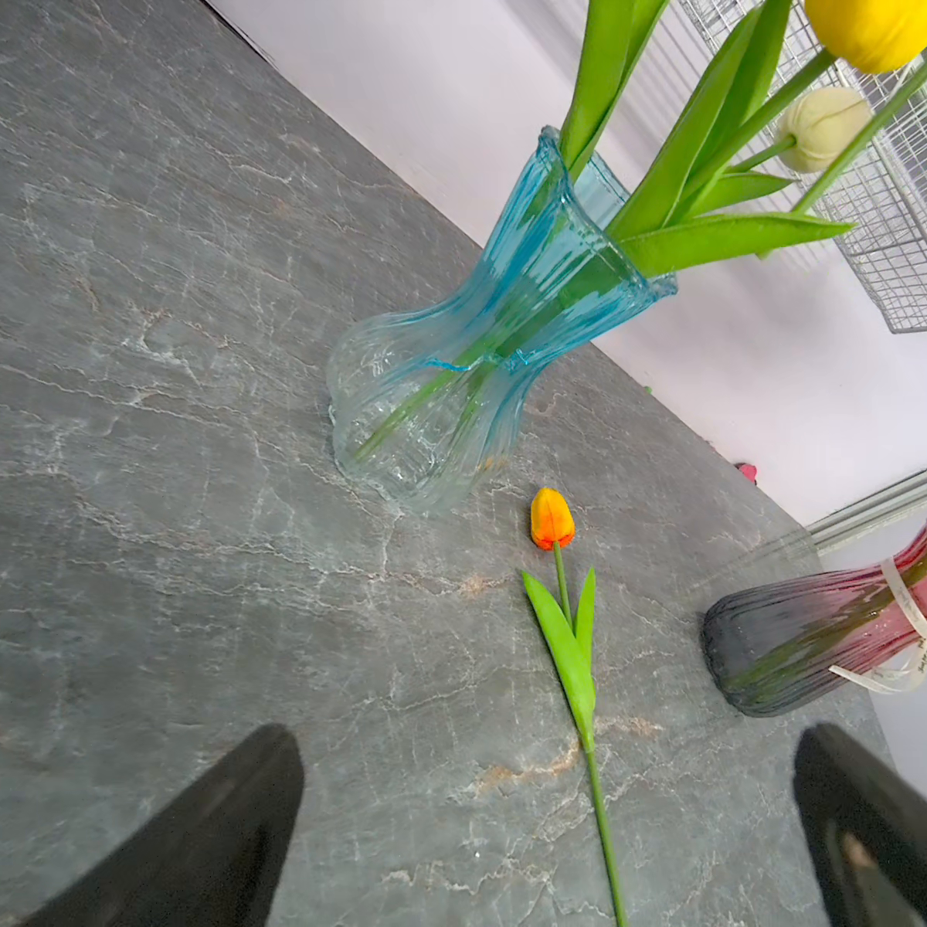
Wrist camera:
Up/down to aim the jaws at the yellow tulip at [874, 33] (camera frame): up
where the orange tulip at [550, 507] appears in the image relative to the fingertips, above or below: above
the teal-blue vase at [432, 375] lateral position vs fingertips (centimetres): 5 left
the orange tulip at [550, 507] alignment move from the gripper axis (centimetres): 1 right, 12 down
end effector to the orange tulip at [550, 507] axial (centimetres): 27
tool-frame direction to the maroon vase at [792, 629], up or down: down
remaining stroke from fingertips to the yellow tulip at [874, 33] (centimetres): 9
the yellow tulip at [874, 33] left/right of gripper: right
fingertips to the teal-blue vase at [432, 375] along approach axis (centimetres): 19
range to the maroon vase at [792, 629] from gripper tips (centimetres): 42
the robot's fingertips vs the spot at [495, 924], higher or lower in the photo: higher
